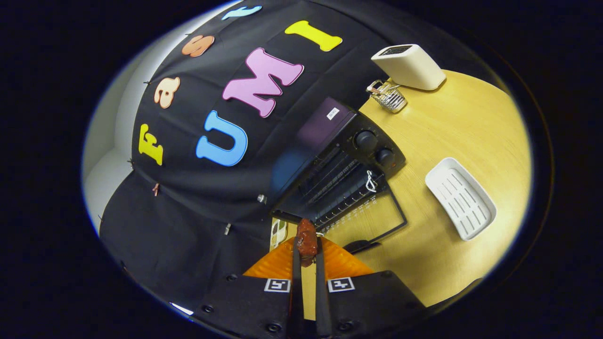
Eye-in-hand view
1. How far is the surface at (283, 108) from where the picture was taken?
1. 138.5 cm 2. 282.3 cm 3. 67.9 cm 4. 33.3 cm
3
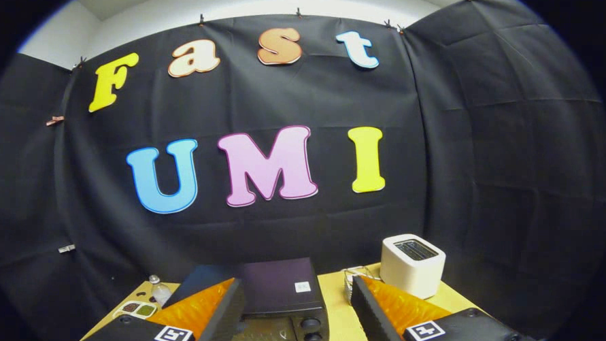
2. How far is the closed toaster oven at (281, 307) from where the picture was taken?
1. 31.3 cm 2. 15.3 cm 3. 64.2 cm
1
